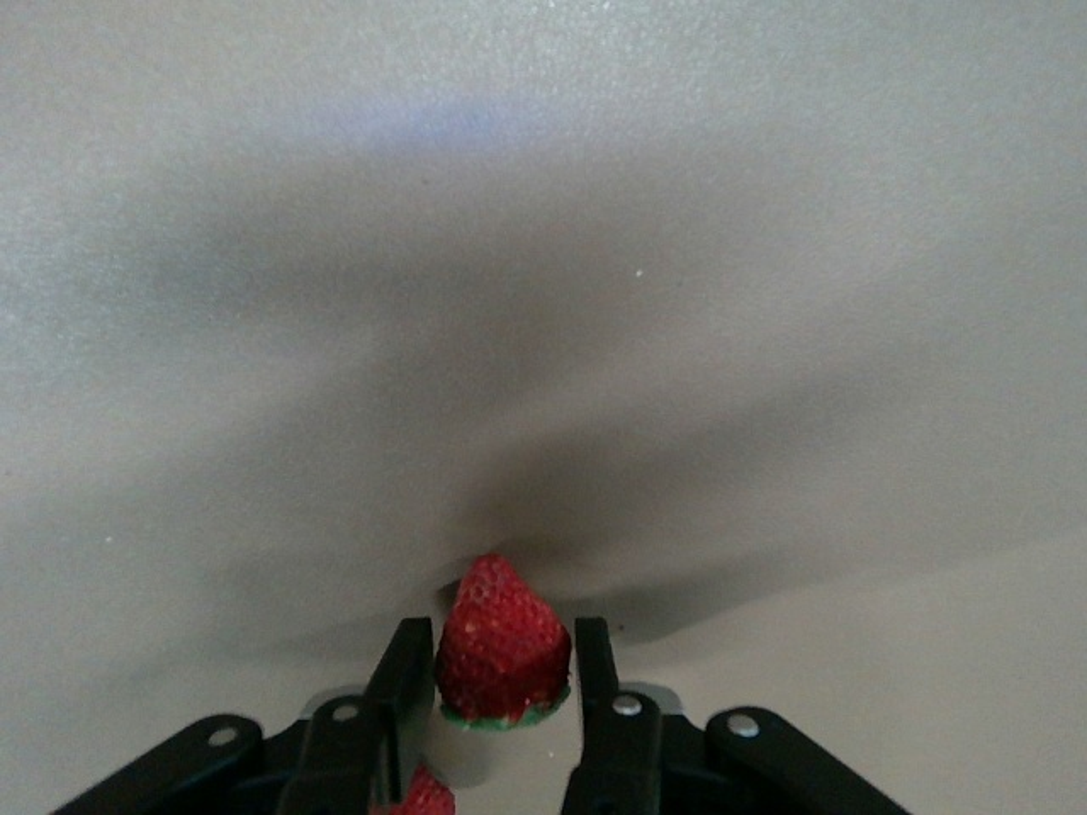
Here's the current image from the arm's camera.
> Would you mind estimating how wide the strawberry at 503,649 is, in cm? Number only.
2.8
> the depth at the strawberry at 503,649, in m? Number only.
0.137
